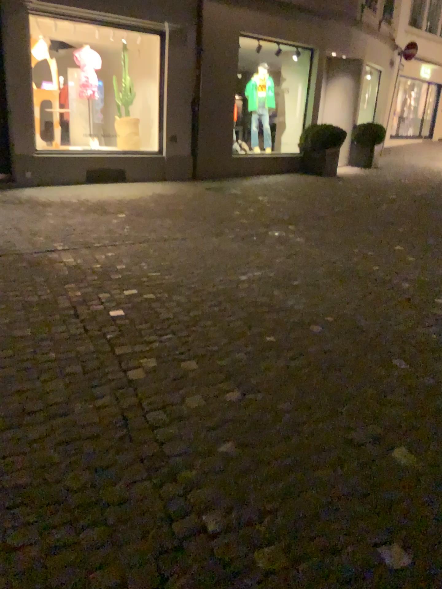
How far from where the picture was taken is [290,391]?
251 cm

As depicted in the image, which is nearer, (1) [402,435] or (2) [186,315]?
(1) [402,435]

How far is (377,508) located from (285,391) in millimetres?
797

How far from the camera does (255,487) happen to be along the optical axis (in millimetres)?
1862

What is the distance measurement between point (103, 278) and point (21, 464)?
2.18 m

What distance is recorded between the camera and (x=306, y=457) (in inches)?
80.4

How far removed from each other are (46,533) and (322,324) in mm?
2191

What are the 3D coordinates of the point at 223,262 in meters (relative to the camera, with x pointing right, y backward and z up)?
(0.03, -4.47, 0.23)

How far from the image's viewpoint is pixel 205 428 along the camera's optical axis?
86.0 inches

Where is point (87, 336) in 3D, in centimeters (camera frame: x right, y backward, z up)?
(-80, -296, -29)

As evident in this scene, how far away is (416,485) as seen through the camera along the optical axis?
76.1 inches

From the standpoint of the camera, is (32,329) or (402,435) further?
(32,329)

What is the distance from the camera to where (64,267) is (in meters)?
4.19

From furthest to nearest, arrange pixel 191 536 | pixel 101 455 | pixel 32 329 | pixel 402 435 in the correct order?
1. pixel 32 329
2. pixel 402 435
3. pixel 101 455
4. pixel 191 536

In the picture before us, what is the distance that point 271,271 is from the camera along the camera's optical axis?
429 cm

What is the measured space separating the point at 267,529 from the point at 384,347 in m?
1.68

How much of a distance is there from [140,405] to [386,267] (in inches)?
124

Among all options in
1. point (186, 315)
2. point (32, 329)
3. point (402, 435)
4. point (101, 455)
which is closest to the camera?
point (101, 455)

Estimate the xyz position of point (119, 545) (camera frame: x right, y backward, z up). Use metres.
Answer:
(-0.33, -1.59, -0.84)

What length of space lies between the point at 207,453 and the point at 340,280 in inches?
99.2

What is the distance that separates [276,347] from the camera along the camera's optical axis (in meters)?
2.95

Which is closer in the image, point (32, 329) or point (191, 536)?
point (191, 536)

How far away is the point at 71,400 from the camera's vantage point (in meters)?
2.33
